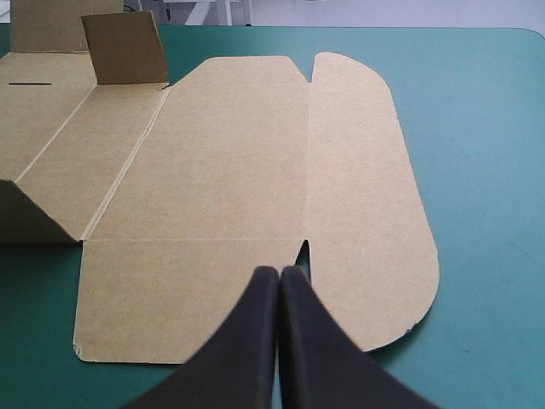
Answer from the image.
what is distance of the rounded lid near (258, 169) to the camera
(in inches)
16.7
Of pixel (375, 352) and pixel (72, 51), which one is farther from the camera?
pixel (72, 51)
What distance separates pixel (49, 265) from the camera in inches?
13.4
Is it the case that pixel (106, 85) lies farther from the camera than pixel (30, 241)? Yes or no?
Yes
